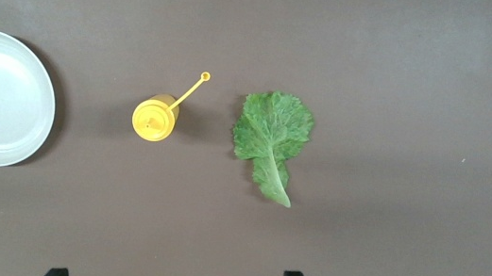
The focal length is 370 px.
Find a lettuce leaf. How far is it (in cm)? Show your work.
Pixel: (271, 131)
Edge pixels: (257, 183), (283, 93)
Span in the image = √((283 - 257)² + (183 - 93)²) = 94 px
Physical span ≈ 14.0 cm
Depth = focal length × physical span / span in the image = 370 × 14.0 / 94 = 55.1 cm
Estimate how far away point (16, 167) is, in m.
0.568
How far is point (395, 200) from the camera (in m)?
0.581
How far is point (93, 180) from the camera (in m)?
0.573
